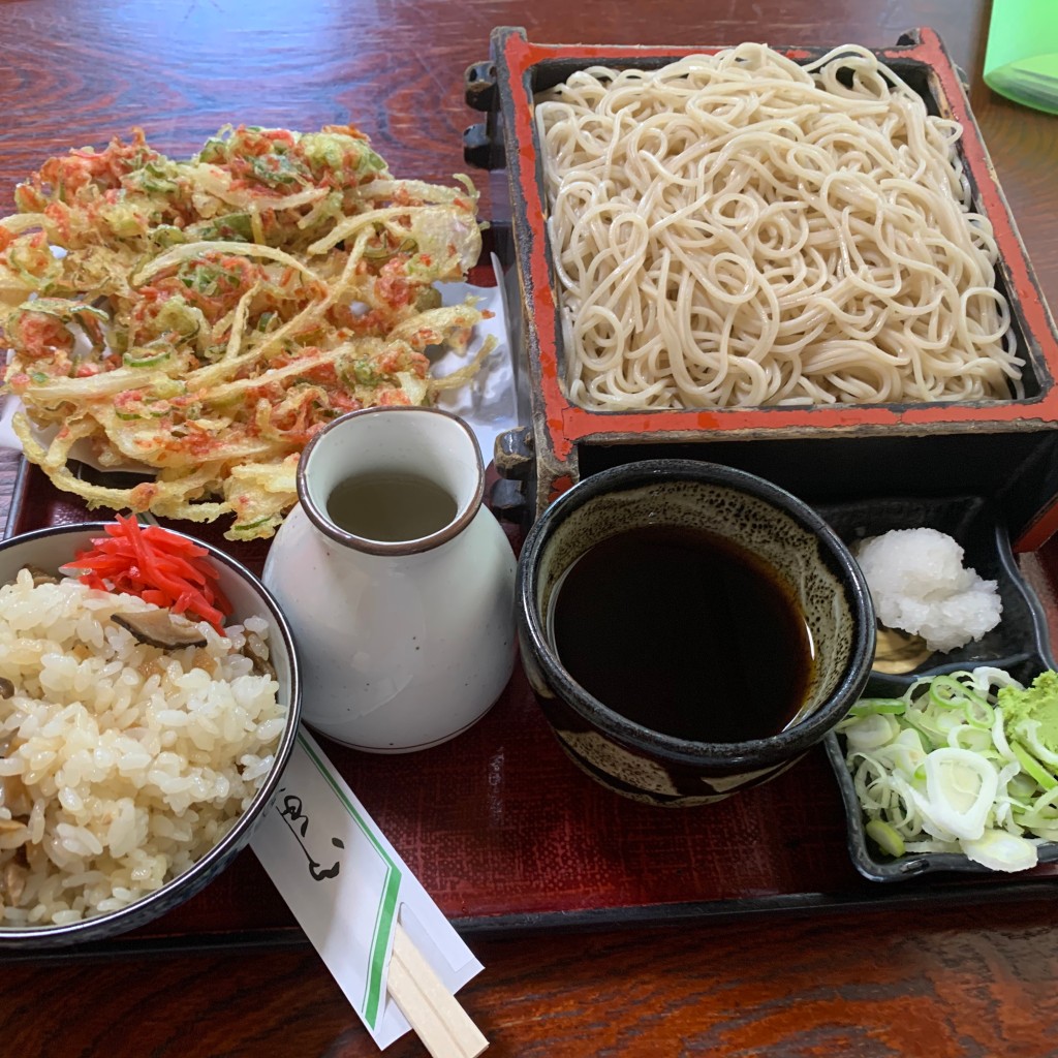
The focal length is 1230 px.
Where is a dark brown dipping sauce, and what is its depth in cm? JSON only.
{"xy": [685, 633], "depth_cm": 33.2}
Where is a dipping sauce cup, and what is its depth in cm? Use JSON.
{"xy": [689, 627], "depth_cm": 33.3}
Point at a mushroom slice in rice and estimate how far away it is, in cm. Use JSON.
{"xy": [161, 629], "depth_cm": 29.4}
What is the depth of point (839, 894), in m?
0.310
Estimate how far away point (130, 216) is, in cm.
40.8
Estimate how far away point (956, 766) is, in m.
0.316
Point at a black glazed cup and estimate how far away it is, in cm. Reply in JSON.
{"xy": [752, 532], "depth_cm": 32.5}
